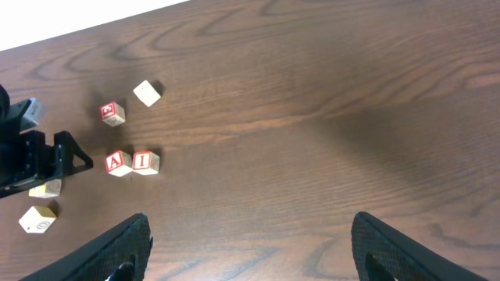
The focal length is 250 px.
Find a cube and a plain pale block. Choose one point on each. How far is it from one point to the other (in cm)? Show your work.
Cube: pixel (119, 159), depth ≈ 41.4 cm
Plain pale block: pixel (144, 90), depth ≈ 45.6 cm
Gap in the image plane ≈ 12.3 cm
Depth gap = 45.6 - 41.4 = 4.2 cm
Total distance = √(gap in the image plane² + depth gap²) = √(12.3² + 4.2²) = 13.0 cm
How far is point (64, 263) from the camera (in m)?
0.062
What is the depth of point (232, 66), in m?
0.479
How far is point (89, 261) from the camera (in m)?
0.065
